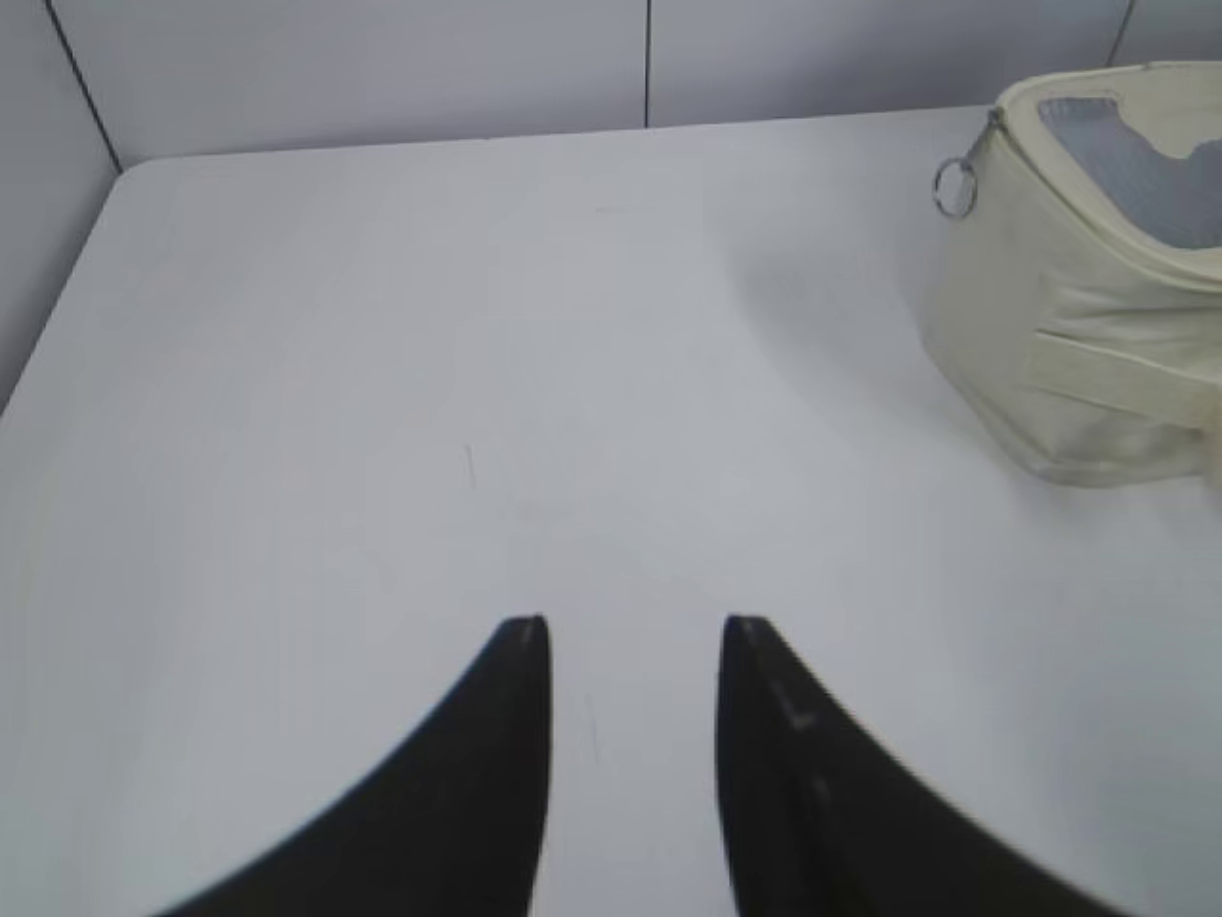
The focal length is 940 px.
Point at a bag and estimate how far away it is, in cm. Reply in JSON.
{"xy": [1079, 335], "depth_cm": 39.9}
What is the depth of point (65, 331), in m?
0.53
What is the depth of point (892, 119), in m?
0.69
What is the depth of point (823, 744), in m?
0.09
